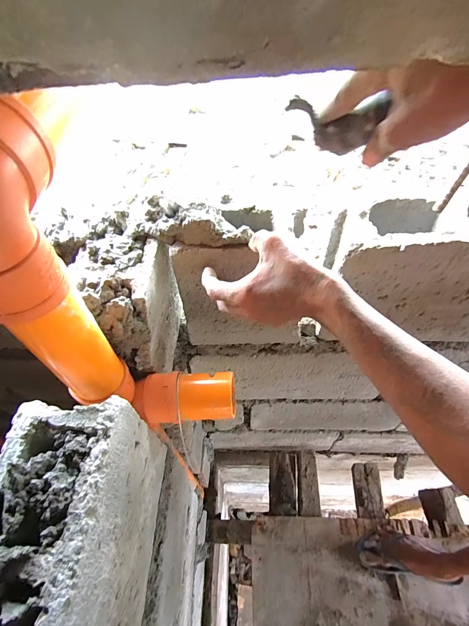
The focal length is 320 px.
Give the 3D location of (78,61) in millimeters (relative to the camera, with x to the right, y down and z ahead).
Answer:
(-70, -108, 164)

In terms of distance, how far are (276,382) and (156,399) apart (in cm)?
33.5

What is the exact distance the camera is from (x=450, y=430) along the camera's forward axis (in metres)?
0.21

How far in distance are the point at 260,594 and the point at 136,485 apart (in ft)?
2.27

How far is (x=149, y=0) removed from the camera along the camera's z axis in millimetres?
150

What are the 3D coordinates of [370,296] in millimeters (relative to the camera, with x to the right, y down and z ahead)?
(182, -12, 442)

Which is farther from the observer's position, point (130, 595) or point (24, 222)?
point (130, 595)

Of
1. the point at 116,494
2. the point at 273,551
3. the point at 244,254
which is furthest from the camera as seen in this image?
the point at 273,551

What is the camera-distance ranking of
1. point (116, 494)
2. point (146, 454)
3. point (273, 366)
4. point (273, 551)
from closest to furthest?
point (116, 494), point (146, 454), point (273, 366), point (273, 551)

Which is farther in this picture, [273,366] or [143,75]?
[273,366]

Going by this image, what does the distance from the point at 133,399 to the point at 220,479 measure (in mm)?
1263

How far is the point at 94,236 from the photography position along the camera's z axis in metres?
0.40

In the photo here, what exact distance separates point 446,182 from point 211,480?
0.96 m

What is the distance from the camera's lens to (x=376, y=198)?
42.7 centimetres

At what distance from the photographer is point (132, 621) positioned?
0.869 ft

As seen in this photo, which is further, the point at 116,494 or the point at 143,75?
the point at 116,494

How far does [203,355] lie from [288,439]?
0.52 meters

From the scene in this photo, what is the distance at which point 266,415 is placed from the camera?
0.78 meters

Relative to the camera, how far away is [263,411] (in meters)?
0.76

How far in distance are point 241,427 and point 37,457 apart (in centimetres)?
68.8

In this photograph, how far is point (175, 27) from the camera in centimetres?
15.6

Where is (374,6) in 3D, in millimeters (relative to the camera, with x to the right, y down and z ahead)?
(55, -116, 151)

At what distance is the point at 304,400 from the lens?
2.295 feet
